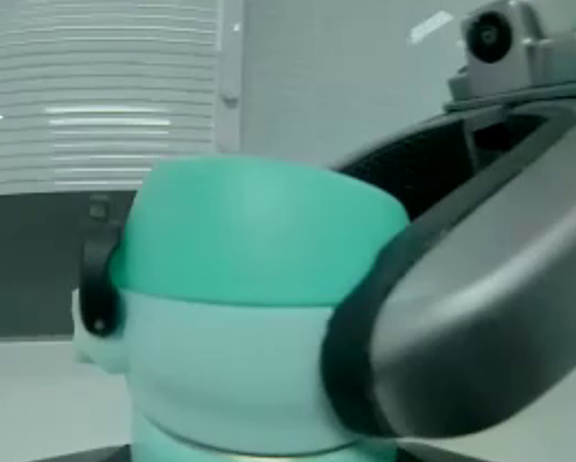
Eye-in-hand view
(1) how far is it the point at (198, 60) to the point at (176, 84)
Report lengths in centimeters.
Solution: approx. 6.1 cm
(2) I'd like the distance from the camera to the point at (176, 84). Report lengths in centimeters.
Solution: approx. 55.7 cm
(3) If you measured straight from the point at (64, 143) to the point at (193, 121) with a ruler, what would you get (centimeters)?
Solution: approx. 22.8 cm
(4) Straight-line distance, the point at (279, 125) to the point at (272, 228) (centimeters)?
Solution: approx. 61.4 cm
